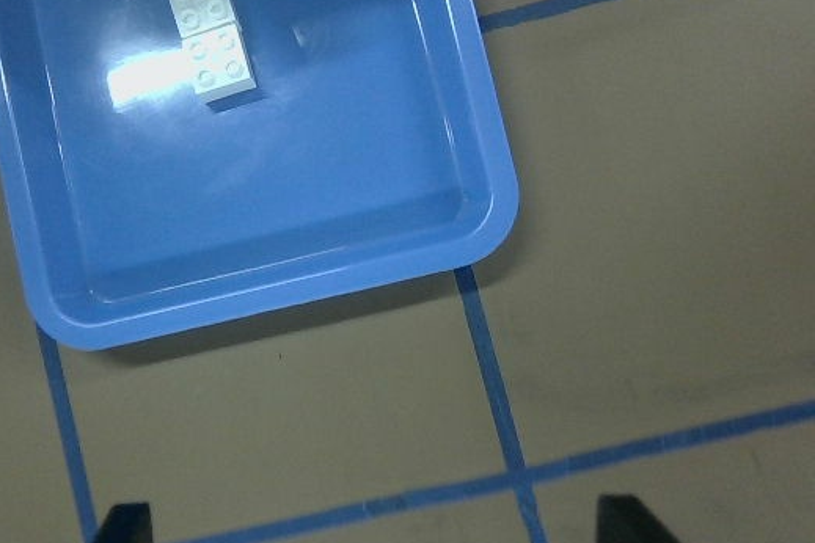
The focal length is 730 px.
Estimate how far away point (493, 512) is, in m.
0.389
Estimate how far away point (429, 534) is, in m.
0.392
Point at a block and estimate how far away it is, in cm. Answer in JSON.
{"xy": [215, 52], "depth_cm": 39.7}
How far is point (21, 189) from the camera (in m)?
0.394
